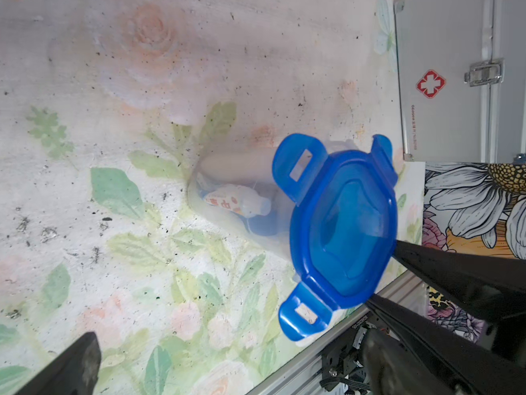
Going by the hand-eye camera, the hand must shift toward the blue lid seen at (338,186) up.
Compared with the jaws, the blue lid seen at (338,186) is off to the right.
